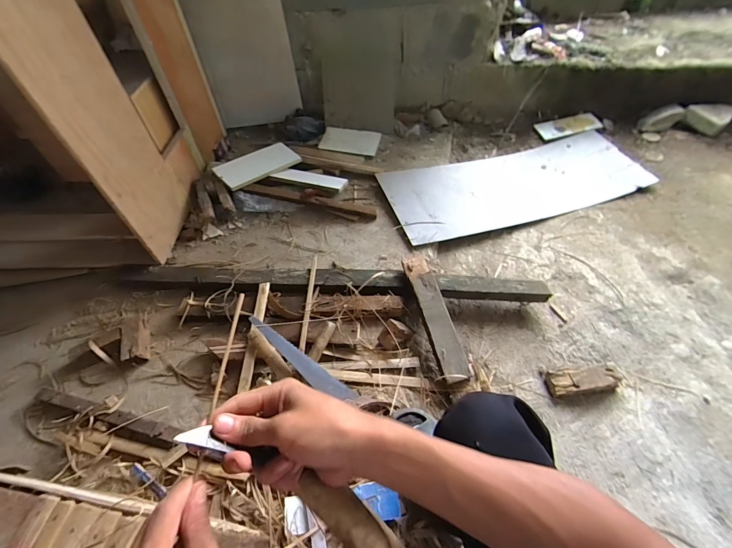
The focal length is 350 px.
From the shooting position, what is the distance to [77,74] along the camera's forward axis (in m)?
0.759

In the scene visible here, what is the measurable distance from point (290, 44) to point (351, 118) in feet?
1.157

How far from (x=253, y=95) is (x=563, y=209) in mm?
1271

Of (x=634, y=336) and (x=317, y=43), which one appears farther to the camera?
(x=317, y=43)

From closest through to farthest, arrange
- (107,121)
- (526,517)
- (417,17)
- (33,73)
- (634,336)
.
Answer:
(526,517), (33,73), (107,121), (634,336), (417,17)

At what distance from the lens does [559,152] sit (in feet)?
4.663

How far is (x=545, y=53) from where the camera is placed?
1.421 meters

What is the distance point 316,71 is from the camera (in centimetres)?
142.6

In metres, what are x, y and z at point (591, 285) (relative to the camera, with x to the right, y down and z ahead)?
(0.681, 0.035, 1.059)

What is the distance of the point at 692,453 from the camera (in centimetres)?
76.1

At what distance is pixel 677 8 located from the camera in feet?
5.018

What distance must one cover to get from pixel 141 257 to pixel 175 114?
483 mm

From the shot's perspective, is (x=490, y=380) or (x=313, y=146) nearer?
(x=490, y=380)

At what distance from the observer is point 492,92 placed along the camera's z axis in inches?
59.12

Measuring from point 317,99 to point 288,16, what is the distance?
11.53 inches

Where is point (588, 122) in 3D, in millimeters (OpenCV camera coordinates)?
(941, -641, 1477)

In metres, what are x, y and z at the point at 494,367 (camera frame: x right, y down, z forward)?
(0.331, 0.241, 0.905)

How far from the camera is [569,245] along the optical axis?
1150mm

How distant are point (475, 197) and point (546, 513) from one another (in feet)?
3.670

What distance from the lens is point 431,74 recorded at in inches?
57.68

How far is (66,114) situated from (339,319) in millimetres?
740

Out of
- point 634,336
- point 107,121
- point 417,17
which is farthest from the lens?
point 417,17
